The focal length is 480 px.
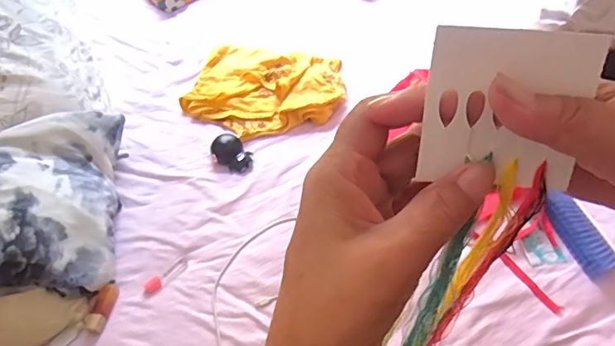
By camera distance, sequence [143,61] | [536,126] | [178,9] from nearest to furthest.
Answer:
[536,126] → [143,61] → [178,9]

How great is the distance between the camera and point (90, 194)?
85.3 cm

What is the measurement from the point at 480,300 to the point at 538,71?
0.682m

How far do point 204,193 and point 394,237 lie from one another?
798 mm

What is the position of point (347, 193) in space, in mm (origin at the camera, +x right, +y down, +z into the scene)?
(16, 8, 194)

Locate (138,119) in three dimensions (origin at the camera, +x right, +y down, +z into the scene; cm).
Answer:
(-38.5, -12.1, 107.5)

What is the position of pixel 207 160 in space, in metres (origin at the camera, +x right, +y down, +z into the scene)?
(-0.210, -0.026, 0.997)

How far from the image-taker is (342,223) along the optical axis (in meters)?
0.189

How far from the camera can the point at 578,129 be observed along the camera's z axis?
0.569ft

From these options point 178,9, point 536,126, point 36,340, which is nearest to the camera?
point 536,126

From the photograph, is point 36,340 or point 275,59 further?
point 275,59

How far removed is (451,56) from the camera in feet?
0.615

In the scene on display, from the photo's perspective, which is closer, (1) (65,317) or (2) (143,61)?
(1) (65,317)

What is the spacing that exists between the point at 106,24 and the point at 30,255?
76.2 centimetres

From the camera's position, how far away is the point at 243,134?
3.319 feet

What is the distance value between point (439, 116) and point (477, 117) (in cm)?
1.5

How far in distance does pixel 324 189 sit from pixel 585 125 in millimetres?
99

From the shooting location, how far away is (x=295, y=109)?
3.424 ft

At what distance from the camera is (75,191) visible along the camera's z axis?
0.841 metres

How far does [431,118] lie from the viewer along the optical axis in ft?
0.636

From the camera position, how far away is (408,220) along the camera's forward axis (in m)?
0.183

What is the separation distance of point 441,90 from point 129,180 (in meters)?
0.875
